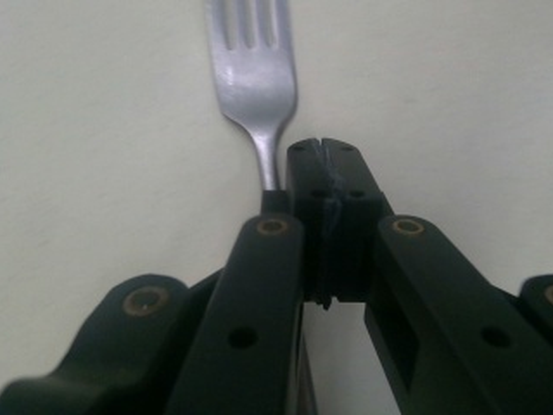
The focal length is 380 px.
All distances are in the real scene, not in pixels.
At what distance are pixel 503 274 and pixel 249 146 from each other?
3.39 inches

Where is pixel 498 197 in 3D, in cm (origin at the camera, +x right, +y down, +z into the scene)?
(6.8, -0.3, 11.1)

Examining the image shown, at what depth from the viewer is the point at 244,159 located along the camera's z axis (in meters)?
0.111

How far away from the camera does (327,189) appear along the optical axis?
84mm

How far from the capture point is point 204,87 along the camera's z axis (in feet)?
0.360

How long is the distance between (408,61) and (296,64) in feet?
0.110

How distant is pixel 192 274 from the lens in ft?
0.361

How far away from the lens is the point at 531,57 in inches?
4.40

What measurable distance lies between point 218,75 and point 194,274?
0.190 ft

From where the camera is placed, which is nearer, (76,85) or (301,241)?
(301,241)

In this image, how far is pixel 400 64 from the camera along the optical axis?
0.109 metres

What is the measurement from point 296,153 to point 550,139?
0.268 feet

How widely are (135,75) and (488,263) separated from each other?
0.118 m

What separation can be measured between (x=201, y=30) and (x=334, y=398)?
116 mm

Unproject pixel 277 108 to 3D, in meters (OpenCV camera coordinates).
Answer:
(0.000, -0.029, 0.108)

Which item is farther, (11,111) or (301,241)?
(11,111)

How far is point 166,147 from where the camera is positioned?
0.360ft

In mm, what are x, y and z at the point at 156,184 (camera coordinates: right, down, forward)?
(-35, -7, 110)

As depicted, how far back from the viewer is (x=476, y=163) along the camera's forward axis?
0.110 metres

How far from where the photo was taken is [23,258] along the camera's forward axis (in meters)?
0.108
